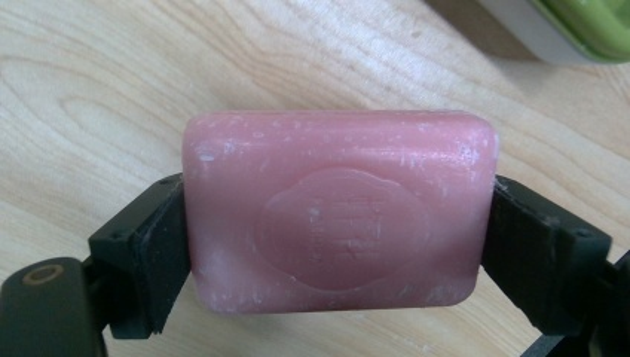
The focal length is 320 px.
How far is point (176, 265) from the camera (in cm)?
7.3
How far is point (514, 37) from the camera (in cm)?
12.5
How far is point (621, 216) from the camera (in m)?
0.15
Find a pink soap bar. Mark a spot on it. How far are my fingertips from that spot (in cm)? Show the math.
Where the fingertips would meet: pixel (340, 197), depth ≈ 11.2 cm
Pink soap bar: pixel (339, 197), depth ≈ 6.8 cm
Ahead = object depth − fingertip depth = 6.8 − 11.2 = -4.4 cm
Right of the fingertips ≈ -0.4 cm
Down from the fingertips ≈ -0.3 cm
Total distance = √(ahead² + right² + down²) = √((-4.4)² + (-0.4)² + (-0.3)²) = 4.4 cm
